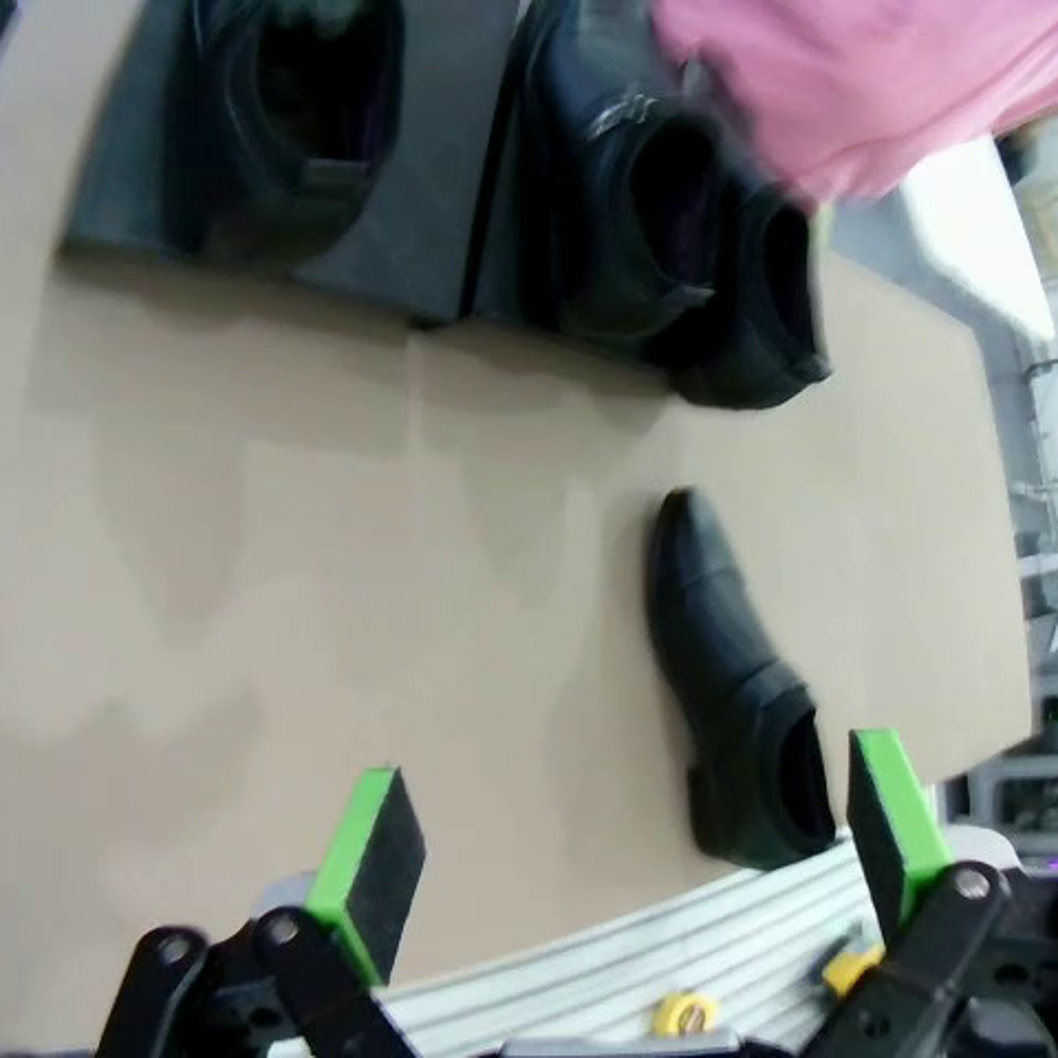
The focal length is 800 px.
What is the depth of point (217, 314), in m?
0.380
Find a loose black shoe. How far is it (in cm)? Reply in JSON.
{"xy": [739, 706], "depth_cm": 50.2}
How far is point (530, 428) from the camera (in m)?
0.514
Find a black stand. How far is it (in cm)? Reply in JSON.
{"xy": [135, 186], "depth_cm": 29.0}
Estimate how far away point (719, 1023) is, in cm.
72.1
